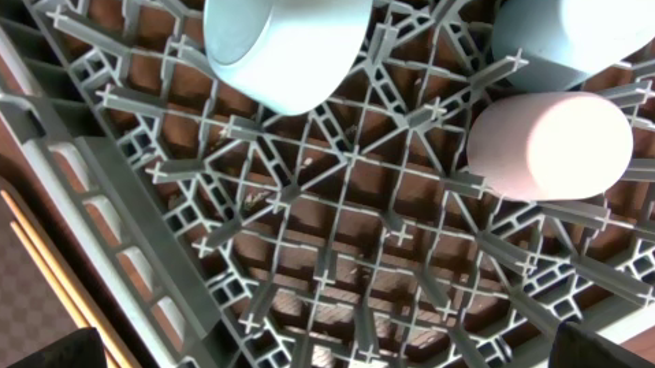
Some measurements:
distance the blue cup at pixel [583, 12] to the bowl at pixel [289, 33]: 156 mm
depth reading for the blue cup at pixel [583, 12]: 238 mm
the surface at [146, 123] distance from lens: 340 mm
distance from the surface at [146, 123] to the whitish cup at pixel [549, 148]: 278 mm
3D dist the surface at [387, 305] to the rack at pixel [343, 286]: 38 mm
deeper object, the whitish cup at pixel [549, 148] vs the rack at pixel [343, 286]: the rack
